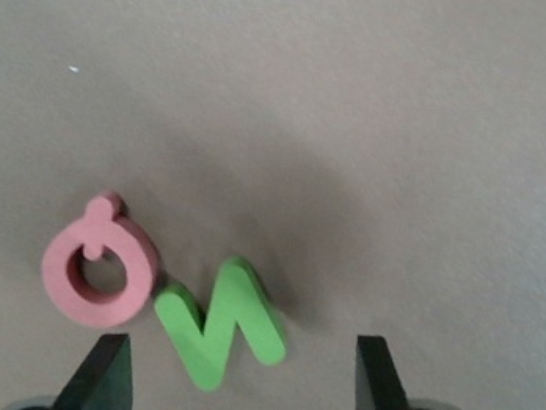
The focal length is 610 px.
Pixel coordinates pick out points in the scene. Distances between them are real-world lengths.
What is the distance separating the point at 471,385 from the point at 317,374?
0.151 ft

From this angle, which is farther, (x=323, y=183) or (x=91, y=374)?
(x=323, y=183)

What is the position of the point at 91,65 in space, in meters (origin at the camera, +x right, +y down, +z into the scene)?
(-0.052, -0.040, 0.173)

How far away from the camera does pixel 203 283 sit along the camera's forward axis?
0.606 ft

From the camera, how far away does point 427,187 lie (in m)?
0.17

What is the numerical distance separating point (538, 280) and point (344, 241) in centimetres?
5.7

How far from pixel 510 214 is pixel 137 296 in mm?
110

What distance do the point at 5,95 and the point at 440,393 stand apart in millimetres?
157

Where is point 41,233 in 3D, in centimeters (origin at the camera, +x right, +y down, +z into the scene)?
(-7.0, 0.8, 18.6)

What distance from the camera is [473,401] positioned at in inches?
7.34

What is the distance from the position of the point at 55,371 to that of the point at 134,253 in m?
0.05

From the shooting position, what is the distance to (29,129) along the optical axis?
179 millimetres

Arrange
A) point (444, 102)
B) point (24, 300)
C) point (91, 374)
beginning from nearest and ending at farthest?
point (91, 374) < point (444, 102) < point (24, 300)

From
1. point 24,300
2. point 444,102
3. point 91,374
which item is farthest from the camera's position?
point 24,300

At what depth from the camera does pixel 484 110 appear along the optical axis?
0.547ft

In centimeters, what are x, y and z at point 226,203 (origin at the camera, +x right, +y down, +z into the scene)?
(-1.3, -0.1, 17.9)

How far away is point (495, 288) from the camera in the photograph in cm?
17.8

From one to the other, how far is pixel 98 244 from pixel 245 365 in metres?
0.06

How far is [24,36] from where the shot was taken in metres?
0.17

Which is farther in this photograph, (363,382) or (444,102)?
(444,102)

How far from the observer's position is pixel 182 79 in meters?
0.17

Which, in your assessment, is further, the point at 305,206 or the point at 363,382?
the point at 305,206

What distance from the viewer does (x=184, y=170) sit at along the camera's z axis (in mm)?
177
